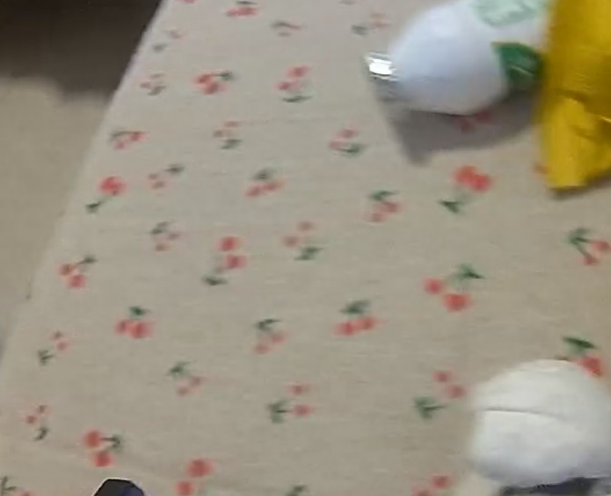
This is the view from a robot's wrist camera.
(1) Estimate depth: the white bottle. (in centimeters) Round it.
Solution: 21 cm
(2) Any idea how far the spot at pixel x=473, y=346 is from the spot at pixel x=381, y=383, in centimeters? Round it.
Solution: 3 cm
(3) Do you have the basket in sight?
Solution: nope
